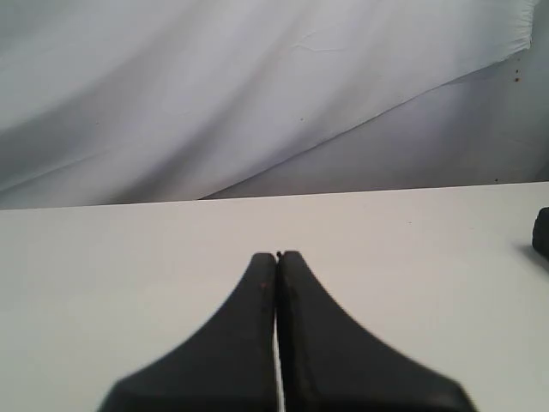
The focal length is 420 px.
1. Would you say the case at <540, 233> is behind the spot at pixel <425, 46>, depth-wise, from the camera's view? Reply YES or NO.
NO
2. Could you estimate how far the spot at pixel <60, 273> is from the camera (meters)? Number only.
0.526
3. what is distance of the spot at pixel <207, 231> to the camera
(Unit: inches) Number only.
24.6
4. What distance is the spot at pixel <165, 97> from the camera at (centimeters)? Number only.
90.3
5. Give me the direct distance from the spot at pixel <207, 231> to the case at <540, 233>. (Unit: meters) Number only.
0.430
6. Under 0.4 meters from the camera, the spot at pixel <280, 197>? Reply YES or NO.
NO
